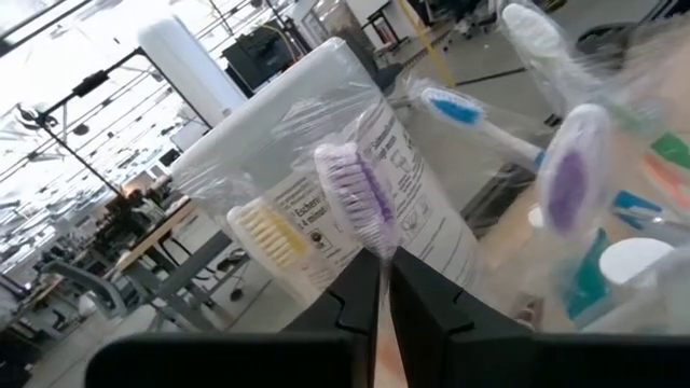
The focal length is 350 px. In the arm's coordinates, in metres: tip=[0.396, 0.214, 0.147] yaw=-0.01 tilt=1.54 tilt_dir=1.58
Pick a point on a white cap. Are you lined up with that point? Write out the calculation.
White cap: pixel (633, 253)
Where the gripper would land if lowered straight down: (379, 258)
Offset right in the picture ≈ 0.072 m
Offset up in the picture ≈ 0.011 m
Picture right, in the arm's axes = (cos(yaw), sin(yaw)) = (cos(-0.01), sin(-0.01)) = (1.000, -0.010)
Picture up, in the arm's axes = (-sin(yaw), cos(yaw)) = (0.010, 1.000)
Move = offset right × picture right + offset up × picture up = 0.072 × (1.000, -0.010) + 0.011 × (0.010, 1.000) = (0.072, 0.010) m
New position = tip + move = (0.396, 0.214) + (0.072, 0.010) = (0.468, 0.224) m
Distance to move = √(0.072² + 0.010²) = 0.073 m
Lined up (within 0.02 m)? 0.073 ≥ 0.02, so no
